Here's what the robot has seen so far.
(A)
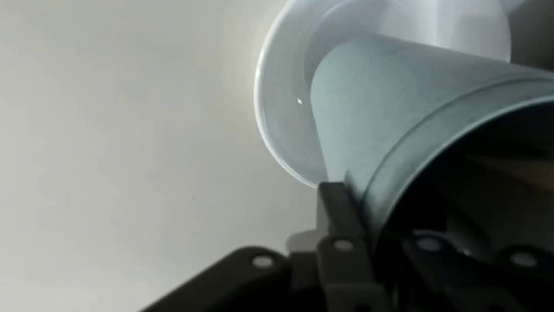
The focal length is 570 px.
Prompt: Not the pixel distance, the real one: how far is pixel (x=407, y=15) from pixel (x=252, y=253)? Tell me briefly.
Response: Looks like 0.222 meters.

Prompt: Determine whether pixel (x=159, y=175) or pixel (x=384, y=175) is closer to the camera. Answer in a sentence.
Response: Pixel (x=384, y=175) is nearer.

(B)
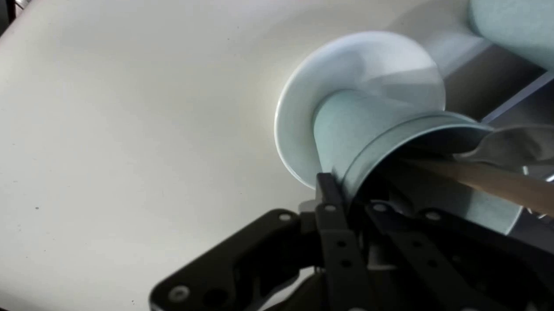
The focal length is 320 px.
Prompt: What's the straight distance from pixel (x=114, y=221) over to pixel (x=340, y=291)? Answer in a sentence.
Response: It comes to 0.285 meters.

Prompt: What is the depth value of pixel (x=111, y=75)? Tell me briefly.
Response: 0.239 meters from the camera.

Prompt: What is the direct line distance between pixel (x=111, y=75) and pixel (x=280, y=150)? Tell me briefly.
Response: Around 0.137 meters, point to point.

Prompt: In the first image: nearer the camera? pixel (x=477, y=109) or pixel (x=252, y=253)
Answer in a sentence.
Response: Pixel (x=252, y=253) is closest.

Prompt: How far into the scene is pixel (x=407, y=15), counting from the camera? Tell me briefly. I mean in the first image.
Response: Close to 0.308 meters.

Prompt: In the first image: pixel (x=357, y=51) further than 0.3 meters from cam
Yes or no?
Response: no

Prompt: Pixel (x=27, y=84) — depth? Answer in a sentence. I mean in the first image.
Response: Pixel (x=27, y=84) sits about 0.283 meters away.

